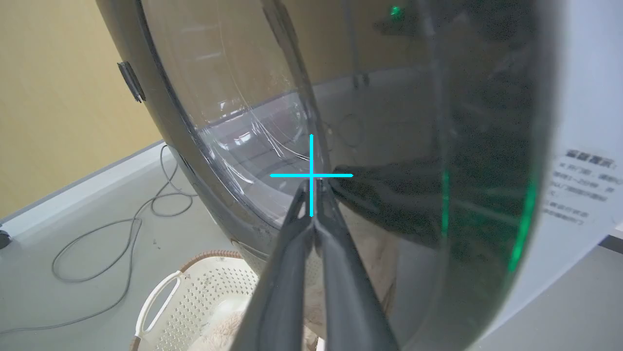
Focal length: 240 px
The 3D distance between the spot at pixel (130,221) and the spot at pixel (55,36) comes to 609mm.
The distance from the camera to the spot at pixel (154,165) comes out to 1021mm.
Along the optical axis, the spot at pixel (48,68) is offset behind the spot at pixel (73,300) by 88mm.
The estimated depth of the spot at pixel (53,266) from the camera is 665mm.
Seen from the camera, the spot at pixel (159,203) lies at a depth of 838mm.
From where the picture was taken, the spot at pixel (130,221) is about 782mm away.
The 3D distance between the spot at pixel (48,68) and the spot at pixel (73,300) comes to 685mm.
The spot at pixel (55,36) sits 658mm from the camera.
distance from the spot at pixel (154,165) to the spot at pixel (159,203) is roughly 272mm
